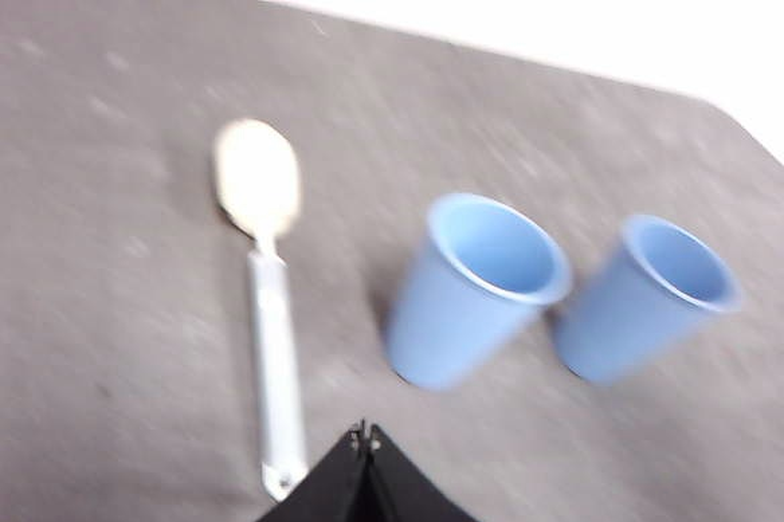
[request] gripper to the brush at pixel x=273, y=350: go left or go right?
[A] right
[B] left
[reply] B
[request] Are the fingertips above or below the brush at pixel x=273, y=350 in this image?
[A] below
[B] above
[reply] A
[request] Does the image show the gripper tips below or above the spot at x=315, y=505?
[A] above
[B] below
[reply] A
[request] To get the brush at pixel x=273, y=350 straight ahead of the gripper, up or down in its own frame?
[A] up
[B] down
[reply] B
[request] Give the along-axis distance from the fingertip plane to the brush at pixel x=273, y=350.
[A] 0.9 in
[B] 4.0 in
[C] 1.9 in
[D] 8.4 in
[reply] D
